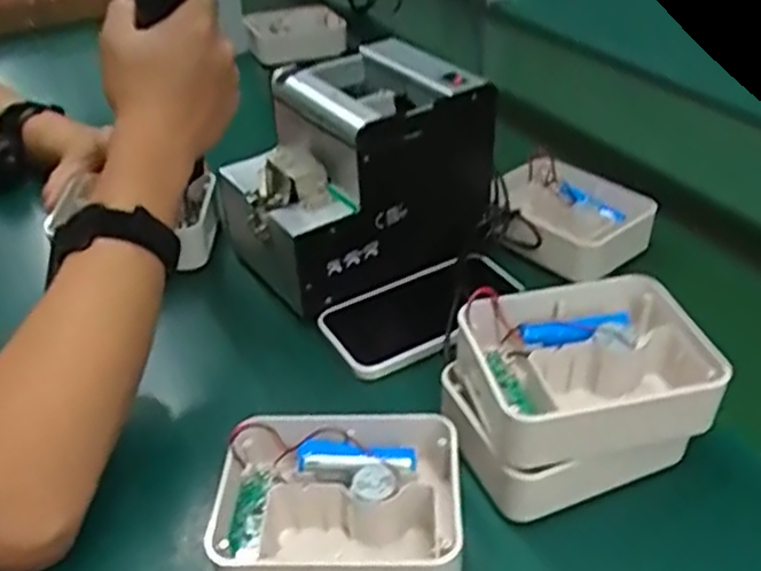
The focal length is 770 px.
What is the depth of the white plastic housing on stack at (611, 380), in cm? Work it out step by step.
Edges: (472, 403), (721, 353)
Physical span ≈ 14.4 cm
Span in pixels = sqrt((721 - 472)^2 + (403 - 353)^2) = 254 px
Distance = focal length * physical span / span in pixels = 770 * 14.4 / 254 = 43.7 cm
